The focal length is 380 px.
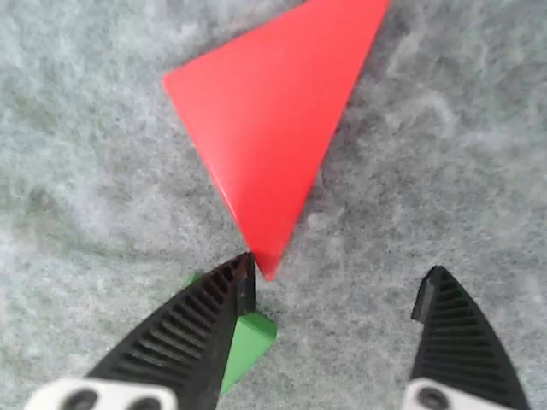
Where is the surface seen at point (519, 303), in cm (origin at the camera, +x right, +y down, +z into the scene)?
(8.4, 3.5, 13.7)

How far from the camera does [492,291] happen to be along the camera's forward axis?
5.35 inches

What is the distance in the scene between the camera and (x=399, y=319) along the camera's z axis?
0.460 feet

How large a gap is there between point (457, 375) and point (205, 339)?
56mm

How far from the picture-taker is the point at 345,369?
14.8 centimetres

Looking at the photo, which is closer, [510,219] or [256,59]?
[256,59]

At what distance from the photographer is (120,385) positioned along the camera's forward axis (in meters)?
0.075

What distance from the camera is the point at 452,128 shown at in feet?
0.384

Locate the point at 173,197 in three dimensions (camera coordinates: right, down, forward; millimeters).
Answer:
(-35, -3, 126)

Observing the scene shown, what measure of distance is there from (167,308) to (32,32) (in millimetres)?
88

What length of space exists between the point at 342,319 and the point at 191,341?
68 millimetres

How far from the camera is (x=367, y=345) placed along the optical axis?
144 mm

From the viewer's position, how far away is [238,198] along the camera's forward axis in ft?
0.381

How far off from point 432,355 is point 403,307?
50 mm

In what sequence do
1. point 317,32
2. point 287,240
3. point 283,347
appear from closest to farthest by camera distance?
point 317,32 < point 287,240 < point 283,347

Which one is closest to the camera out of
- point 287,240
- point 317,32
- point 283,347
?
point 317,32

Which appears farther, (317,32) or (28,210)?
(28,210)

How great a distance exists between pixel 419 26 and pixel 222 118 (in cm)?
6.0

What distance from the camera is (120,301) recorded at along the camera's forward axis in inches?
5.48

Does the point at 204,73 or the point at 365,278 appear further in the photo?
the point at 365,278

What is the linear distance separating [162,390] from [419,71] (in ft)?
0.341

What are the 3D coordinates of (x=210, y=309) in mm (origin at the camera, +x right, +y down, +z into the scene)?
(-18, 27, 100)

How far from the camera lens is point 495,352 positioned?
88mm
